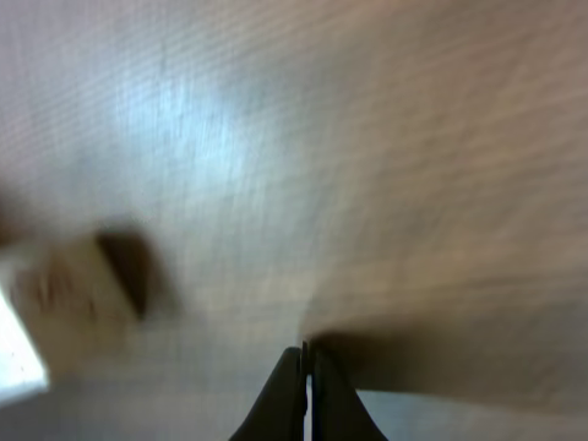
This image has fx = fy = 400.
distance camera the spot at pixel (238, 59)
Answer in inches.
3.3 in.
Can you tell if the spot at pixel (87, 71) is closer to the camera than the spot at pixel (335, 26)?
No.
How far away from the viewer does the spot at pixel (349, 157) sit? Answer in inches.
3.1 in.
